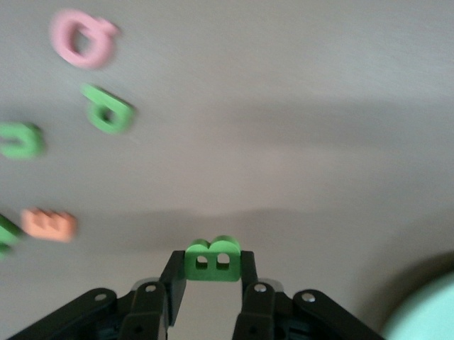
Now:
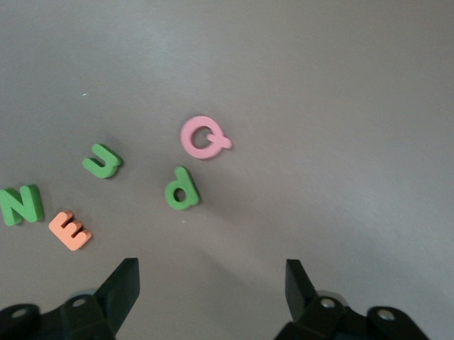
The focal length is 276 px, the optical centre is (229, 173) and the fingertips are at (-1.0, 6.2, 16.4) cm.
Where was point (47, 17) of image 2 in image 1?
out of view
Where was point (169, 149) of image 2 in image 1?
[61, 77]
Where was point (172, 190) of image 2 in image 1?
[97, 116]
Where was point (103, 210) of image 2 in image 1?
[59, 184]
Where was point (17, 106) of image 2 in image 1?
out of view
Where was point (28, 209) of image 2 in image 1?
out of view
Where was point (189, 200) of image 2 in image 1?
[122, 114]
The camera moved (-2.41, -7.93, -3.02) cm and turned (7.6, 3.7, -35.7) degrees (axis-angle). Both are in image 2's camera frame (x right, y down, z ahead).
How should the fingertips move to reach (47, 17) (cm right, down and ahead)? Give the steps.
Same point in image 1: out of view, so can't triangulate
Estimated depth ~ 21.6 cm
Right of the camera ~ -14.4 cm
Down from the camera ~ -12.3 cm
From the fingertips = (right, down, depth) - fingertips = (-14.4, -12.3, 21.6) - (-1.0, 6.2, 16.4) = (-13.4, -18.5, 5.2) cm
Between the fingers? no
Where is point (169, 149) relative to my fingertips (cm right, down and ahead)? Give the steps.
Same point in image 1: (61, 77)
Lens distortion: small
With the camera's turn undone = (61, 77) rotated by (-7.6, -3.7, 35.7) degrees = (123, 30)
Shift in y = 30 - 149 = -119 px
Pixels from centre = 30 - 173 = -143 px
Depth = (focal length * move down - pixels from centre * move ahead) / shift = (276 * (-7.93) - (-143) * (-3.02)) / (-119) = (-2188.68 - 431.86) / (-119) = -2620.54 / (-119) = 22.0 cm
Right of the camera = (x - centre x) * depth / focal length = (169 - 229) * 22.0 / 276 = -4.8 cm
Down from the camera = (y - centre y) * depth / focal length = (149 - 173) * 22.0 / 276 = -1.9 cm
From the fingertips = (right, down, depth) - fingertips = (-4.8, -1.9, 22.0) - (-1.0, 6.2, 16.4) = (-3.8, -8.1, 5.6) cm
Between the fingers? no
